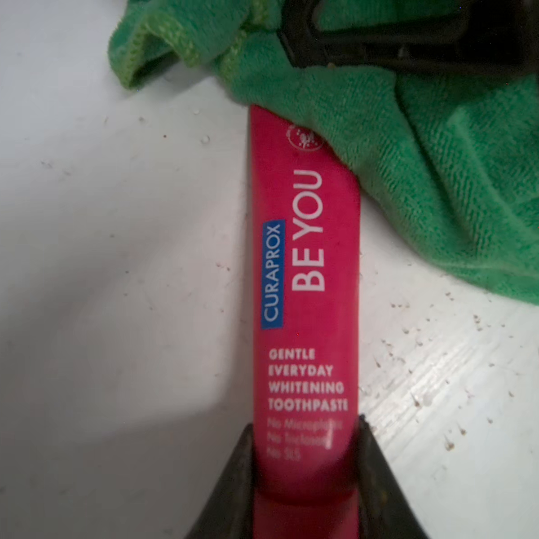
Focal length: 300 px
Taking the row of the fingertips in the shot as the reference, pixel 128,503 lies below it.
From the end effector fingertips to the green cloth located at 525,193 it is 4 inches.
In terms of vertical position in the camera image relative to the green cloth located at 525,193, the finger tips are further down.
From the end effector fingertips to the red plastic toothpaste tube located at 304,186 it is 3 inches.
